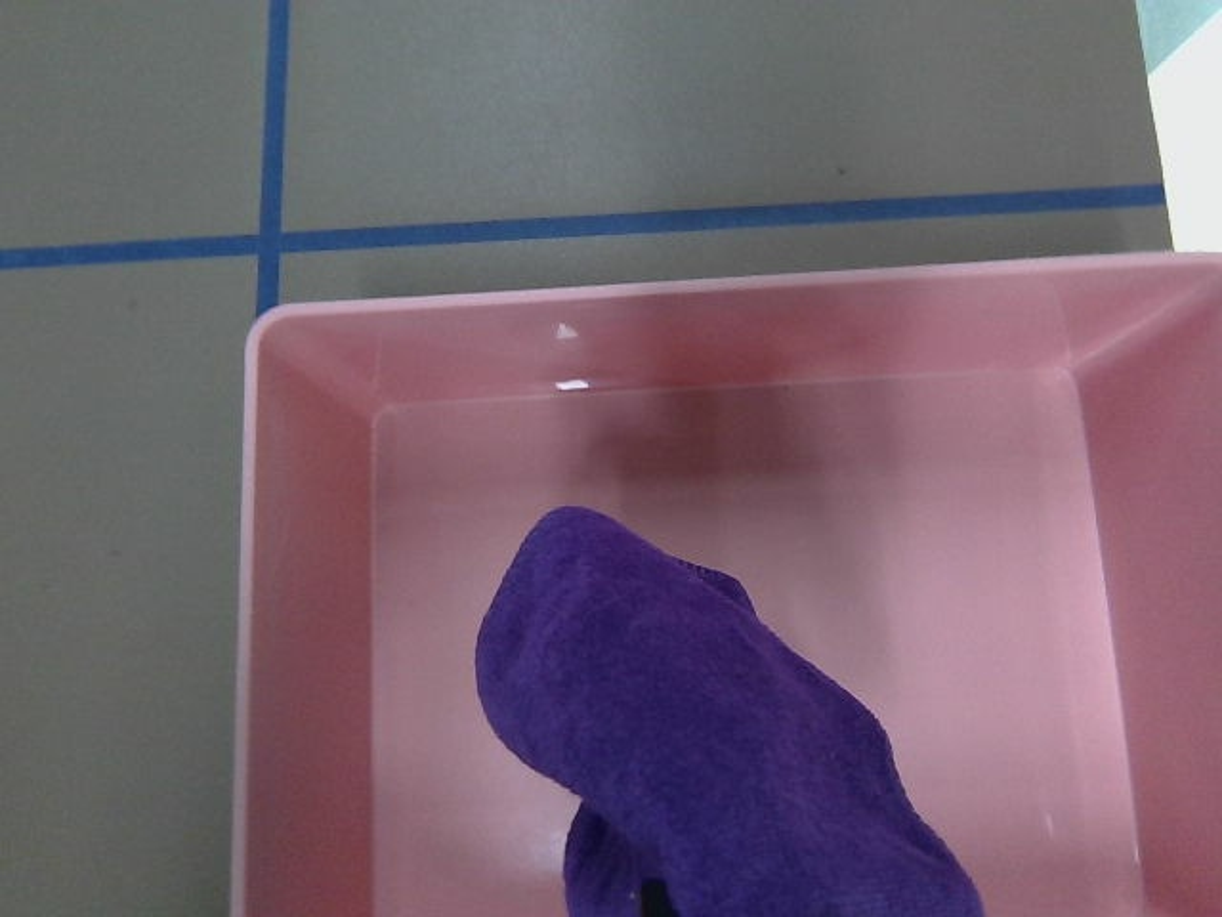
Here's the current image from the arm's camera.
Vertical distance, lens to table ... 0.380 meters
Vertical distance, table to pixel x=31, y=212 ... 0.000 meters
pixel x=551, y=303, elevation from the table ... 0.102 meters
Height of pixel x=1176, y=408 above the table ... 0.055 meters
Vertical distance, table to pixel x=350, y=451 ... 0.028 meters
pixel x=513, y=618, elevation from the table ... 0.150 meters
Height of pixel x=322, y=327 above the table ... 0.095 meters
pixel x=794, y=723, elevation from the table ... 0.177 meters
